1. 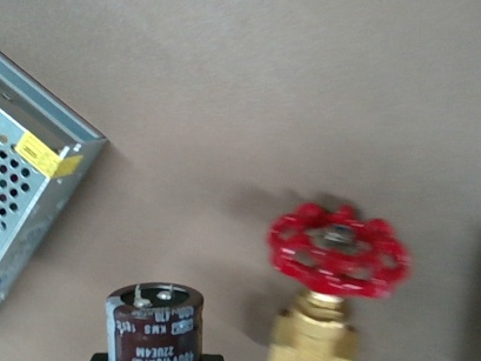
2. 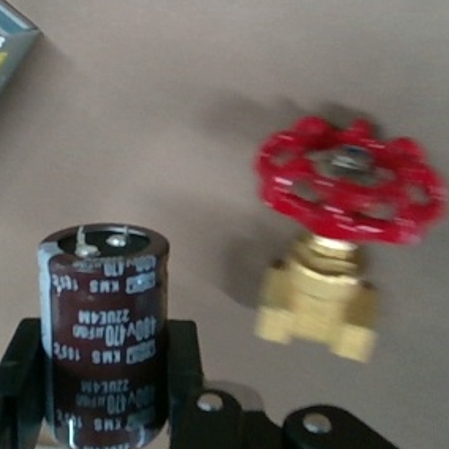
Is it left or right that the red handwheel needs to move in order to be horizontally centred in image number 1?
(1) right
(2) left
(2) left
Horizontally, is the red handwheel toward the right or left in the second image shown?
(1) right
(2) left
(1) right
